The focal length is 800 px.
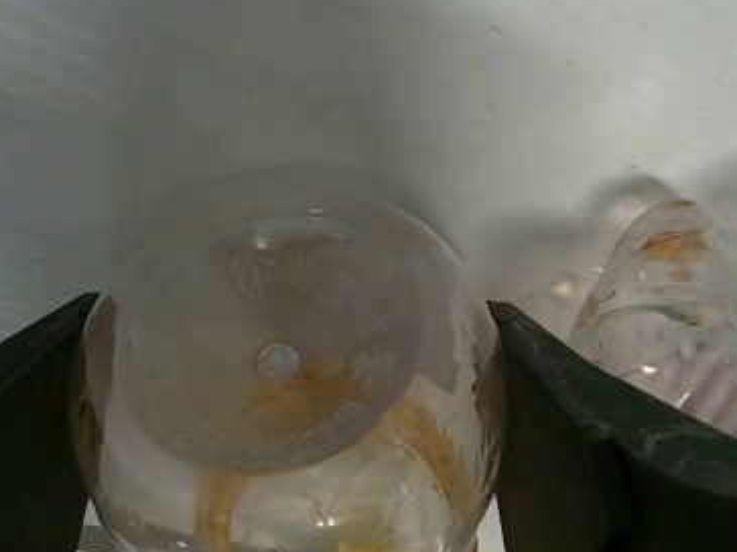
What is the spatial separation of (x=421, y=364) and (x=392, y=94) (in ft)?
0.148

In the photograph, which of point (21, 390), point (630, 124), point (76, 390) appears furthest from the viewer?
point (630, 124)

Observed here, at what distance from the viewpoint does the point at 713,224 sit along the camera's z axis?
159 millimetres

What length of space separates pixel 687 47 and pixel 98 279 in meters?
0.114

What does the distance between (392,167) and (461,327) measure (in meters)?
0.033

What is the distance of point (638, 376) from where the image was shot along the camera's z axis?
0.136 metres

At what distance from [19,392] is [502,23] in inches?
3.56

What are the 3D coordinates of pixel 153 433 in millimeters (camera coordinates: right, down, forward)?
(-31, 22, 114)

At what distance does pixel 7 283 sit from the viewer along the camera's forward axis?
0.484ft

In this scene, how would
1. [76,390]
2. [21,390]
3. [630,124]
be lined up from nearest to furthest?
[21,390]
[76,390]
[630,124]

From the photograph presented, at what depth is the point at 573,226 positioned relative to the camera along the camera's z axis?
161 millimetres

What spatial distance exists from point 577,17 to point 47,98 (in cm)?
8.6

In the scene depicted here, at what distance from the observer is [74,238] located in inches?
5.61

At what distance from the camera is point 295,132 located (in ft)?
0.441

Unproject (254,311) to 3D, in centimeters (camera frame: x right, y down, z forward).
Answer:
(-1.8, 0.5, 12.4)

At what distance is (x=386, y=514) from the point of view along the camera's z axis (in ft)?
0.372

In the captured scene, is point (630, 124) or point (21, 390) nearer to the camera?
point (21, 390)

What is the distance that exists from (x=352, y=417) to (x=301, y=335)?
0.015 metres

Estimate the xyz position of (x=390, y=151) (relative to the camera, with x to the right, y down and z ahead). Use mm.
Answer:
(4, -22, 141)

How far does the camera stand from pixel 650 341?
0.446 feet

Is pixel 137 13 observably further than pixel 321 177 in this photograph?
No

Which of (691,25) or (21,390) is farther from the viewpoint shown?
(691,25)

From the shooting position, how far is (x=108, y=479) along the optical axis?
4.56 inches
